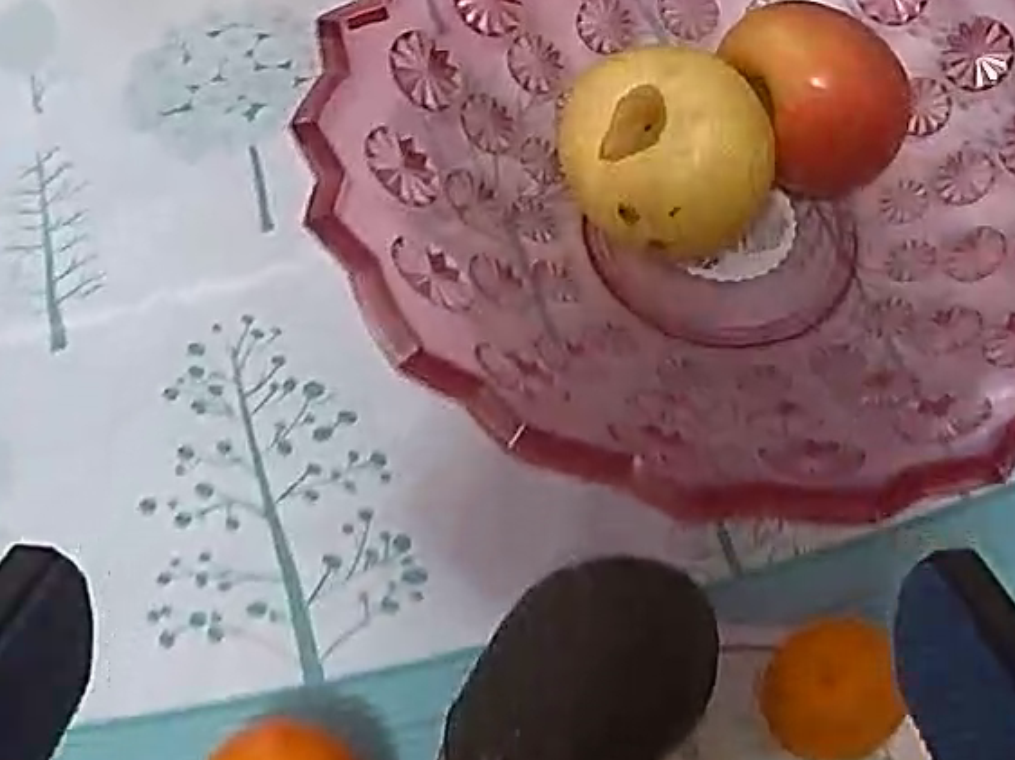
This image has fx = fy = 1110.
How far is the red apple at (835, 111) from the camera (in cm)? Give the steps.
Physical size ≈ 6.7 cm
Edge pixels: (782, 1), (869, 181)
Size in the image = √((869 − 782)² + (181 − 1)²) = 200 px
Depth = focal length × physical size / size in the image = 1110 × 6.7 / 200 = 37.2 cm
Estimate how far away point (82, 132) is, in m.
0.421
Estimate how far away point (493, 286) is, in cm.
34.4
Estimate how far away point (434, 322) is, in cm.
29.9
